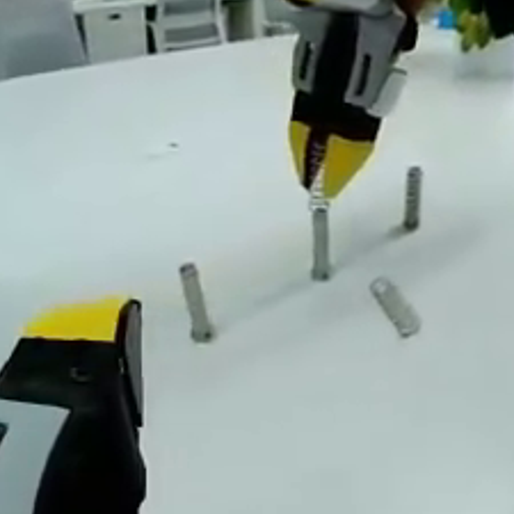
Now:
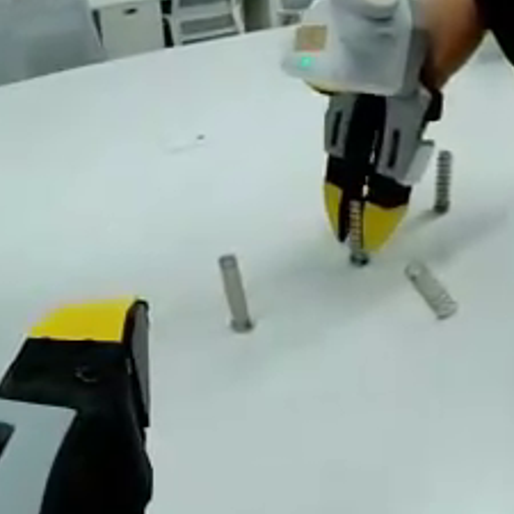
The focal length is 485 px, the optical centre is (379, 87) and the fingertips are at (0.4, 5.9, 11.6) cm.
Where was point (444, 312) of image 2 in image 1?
[408, 330]
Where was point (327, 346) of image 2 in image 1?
[296, 356]
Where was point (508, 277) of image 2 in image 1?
[477, 294]
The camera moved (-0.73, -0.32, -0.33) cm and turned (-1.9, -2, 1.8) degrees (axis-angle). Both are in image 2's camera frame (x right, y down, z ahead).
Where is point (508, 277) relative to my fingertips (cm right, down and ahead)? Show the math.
Match in image 1: (477, 294)
Lens distortion: too large to triangulate
Depth by eye ≈ 33.4 cm
Right of the camera ≈ 9.7 cm
Down from the camera ≈ 14.2 cm
Offset = (right, down, depth) - fingertips = (9.7, 14.2, 33.4) - (0.4, 5.9, 11.6) = (9.3, 8.3, 21.8) cm
Between the fingers? no
